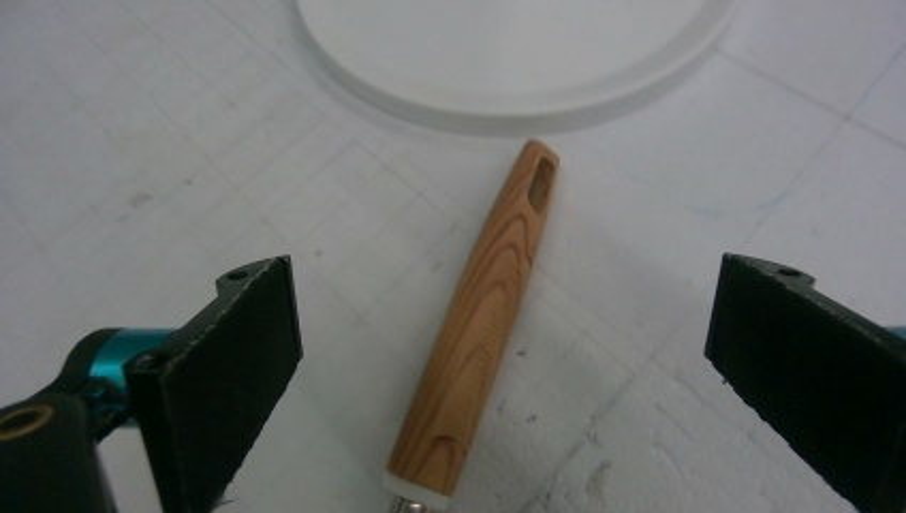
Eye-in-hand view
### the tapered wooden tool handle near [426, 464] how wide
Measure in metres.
0.020

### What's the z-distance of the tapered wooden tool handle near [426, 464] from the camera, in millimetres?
119

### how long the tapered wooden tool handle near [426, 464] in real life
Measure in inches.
4.4

